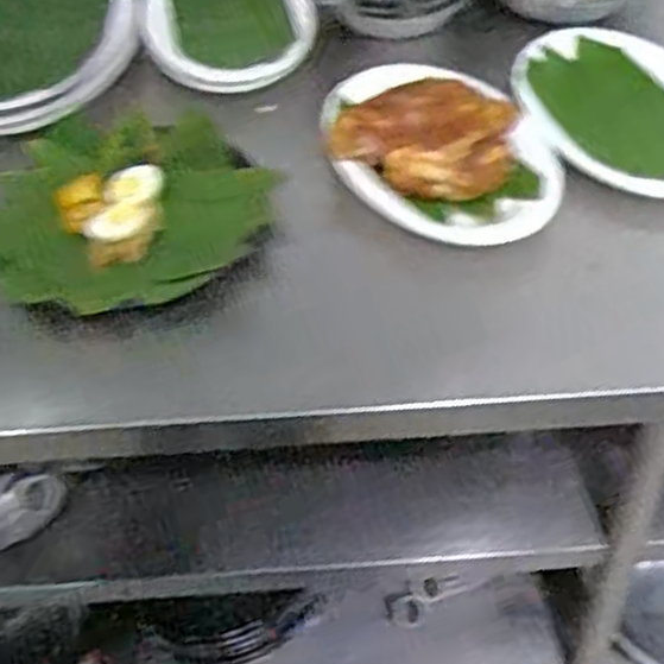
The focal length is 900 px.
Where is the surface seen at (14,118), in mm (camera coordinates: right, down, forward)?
(-343, -232, 961)

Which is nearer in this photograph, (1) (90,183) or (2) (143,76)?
(1) (90,183)

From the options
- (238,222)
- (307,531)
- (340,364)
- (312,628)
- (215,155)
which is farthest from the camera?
(312,628)

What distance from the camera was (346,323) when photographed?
2.510 ft

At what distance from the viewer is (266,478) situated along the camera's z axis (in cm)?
100.7

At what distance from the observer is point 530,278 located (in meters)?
0.76

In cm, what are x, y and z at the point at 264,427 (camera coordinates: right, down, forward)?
(-5.2, 7.1, 71.9)

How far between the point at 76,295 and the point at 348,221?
249mm

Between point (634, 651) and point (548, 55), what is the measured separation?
80.2 cm

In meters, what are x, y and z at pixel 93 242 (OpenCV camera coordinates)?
(-0.221, -0.084, 0.836)

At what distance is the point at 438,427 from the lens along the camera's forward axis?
72.1 cm

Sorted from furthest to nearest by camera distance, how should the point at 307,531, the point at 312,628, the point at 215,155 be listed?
the point at 312,628 → the point at 307,531 → the point at 215,155

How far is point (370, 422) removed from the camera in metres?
0.72

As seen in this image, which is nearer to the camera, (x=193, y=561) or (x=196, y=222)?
(x=196, y=222)

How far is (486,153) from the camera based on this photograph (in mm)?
831

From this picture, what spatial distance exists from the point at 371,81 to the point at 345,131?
14.7 centimetres

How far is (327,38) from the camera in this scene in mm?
1059

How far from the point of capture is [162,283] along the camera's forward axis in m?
0.78

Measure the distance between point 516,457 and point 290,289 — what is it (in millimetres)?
358

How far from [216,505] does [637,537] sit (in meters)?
0.45

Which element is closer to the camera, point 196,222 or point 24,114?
point 196,222

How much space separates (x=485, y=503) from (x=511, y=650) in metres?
0.38

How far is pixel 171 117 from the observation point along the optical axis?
38.63 inches
